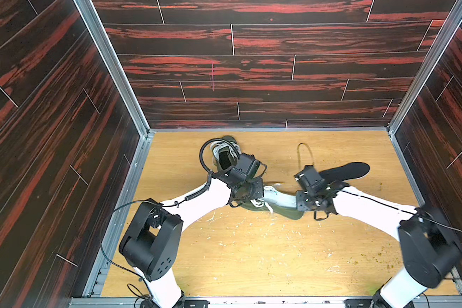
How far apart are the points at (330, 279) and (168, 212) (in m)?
0.588
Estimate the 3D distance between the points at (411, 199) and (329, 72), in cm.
58.9
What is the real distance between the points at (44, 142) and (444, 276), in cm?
94.9
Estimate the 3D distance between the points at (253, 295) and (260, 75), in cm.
77.2
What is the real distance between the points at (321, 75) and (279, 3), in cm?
32.4
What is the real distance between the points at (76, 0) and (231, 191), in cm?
76.1
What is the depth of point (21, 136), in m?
0.613
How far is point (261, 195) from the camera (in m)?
0.812
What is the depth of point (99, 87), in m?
0.923
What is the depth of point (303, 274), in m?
0.828
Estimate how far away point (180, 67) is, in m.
0.993
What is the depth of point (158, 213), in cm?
50.5
